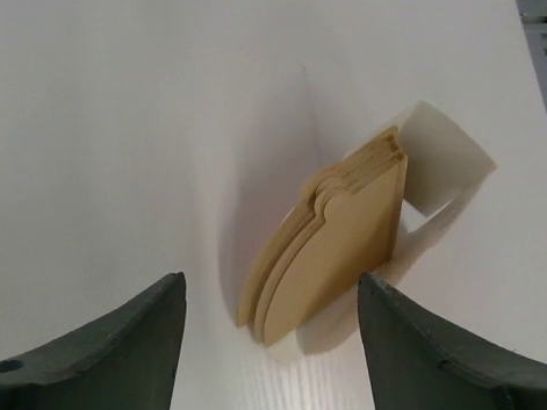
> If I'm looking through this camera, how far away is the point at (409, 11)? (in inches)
16 in
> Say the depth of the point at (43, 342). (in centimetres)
29 cm
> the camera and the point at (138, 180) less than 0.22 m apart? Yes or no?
No
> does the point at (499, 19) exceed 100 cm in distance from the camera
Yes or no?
No
